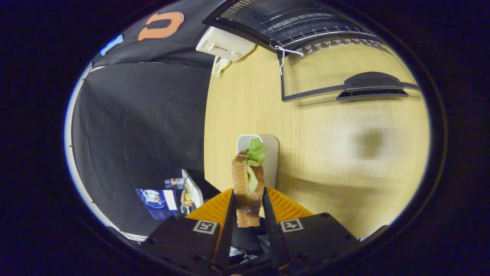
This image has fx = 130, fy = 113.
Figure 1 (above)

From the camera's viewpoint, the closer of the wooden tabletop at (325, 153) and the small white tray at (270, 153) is the wooden tabletop.
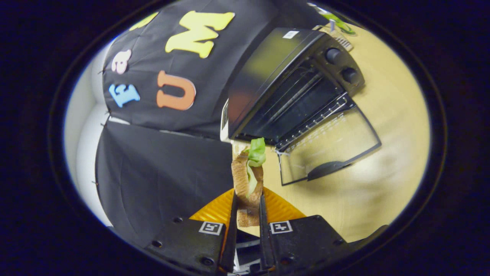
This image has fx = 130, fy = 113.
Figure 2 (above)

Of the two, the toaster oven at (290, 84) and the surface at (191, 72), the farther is the surface at (191, 72).
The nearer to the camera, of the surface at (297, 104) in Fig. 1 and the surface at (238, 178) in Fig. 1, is the surface at (238, 178) in Fig. 1.
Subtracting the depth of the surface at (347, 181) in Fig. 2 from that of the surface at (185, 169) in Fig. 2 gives twenty-seven inches.
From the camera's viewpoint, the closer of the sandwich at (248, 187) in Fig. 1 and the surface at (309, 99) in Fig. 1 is the sandwich at (248, 187) in Fig. 1.
